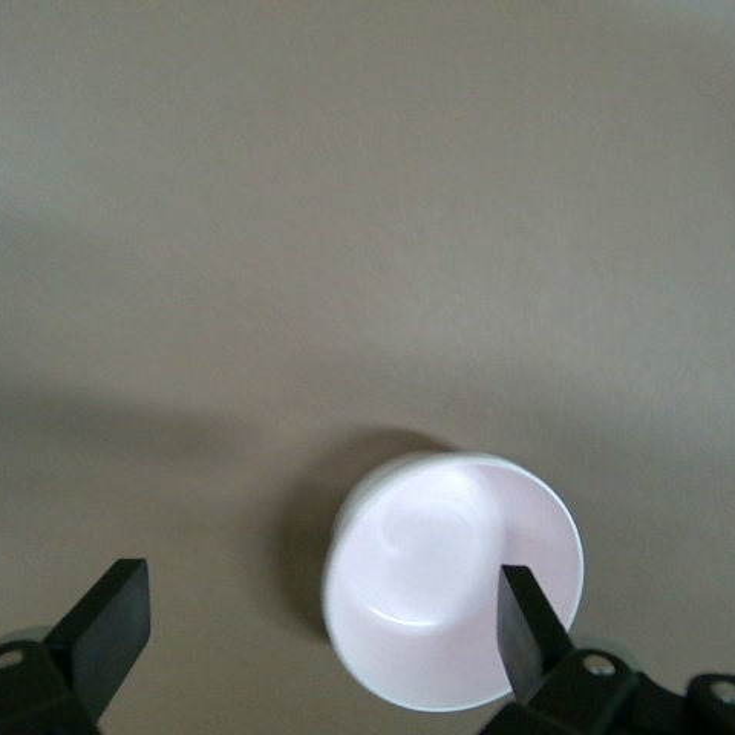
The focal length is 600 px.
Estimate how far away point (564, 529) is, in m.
0.277
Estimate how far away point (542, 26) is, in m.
0.279
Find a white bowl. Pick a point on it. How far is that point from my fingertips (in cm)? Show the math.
Where the fingertips would meet: at (324, 598), depth: about 16.4 cm
White bowl: at (426, 532), depth: about 28.4 cm
Ahead = object depth - fingertip depth = 28.4 - 16.4 = 12.0 cm
Right of the fingertips: about 4.1 cm
Down from the fingertips: about 1.3 cm
Straight-line distance = sqrt(ahead^2 + right^2 + down^2) = sqrt(12.0^2 + 4.1^2 + 1.3^2) = 12.7 cm
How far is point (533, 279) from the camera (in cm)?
29.4
